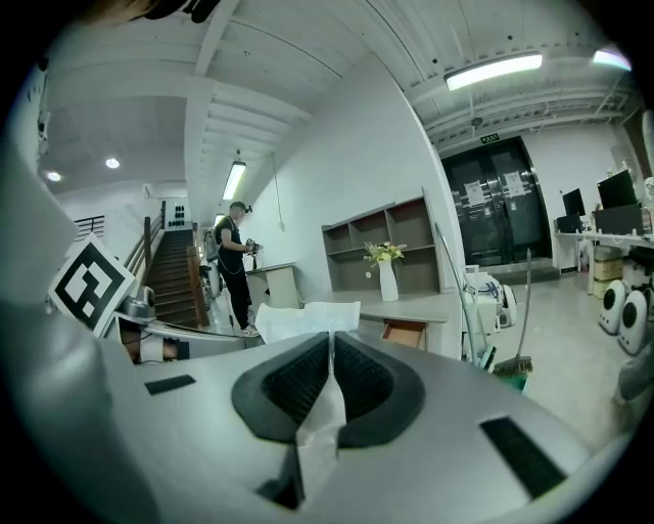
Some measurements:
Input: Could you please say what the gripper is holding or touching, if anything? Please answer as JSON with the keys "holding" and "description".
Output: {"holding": true, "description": "a thin, crumpled white sheet, like paper or tissue, at the gripper's dark ridged pads"}
Input: Quick one: how much further out is point (418, 266) than the paper seen at (301, 319)? In feet, please. Leave out the unit.
Output: 2.7
Input: So is the drawer seen at (406, 335) further from the camera than 1 ft, would you say? Answer yes or no.
Output: yes
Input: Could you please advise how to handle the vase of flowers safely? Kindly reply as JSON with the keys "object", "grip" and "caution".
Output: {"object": "vase of flowers", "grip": "hold the body of the vase gently but firmly and keep it upright", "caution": "avoid squeezing too hard, tipping it or brushing against the flowers"}
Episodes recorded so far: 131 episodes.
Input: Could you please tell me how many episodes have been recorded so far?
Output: 131 episodes
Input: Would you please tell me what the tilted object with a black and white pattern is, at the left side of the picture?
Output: It is a square marker board with a black and white blocky pattern, like a fiducial tag.
